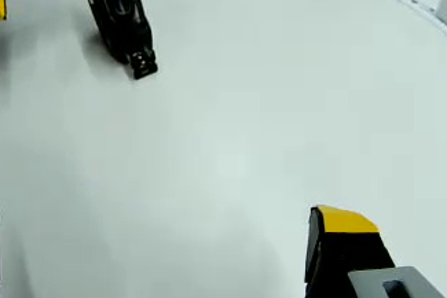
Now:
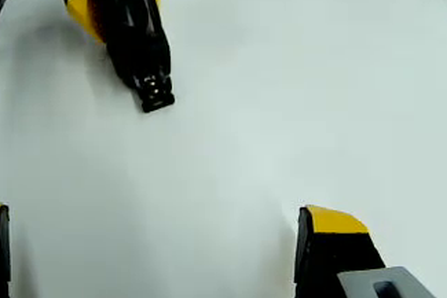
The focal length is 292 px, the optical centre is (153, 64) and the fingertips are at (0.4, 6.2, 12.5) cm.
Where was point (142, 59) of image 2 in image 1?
[131, 41]
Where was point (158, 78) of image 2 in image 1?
[144, 53]
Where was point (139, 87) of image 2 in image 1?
[130, 61]
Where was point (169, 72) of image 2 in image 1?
[152, 47]
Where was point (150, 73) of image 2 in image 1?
[137, 50]
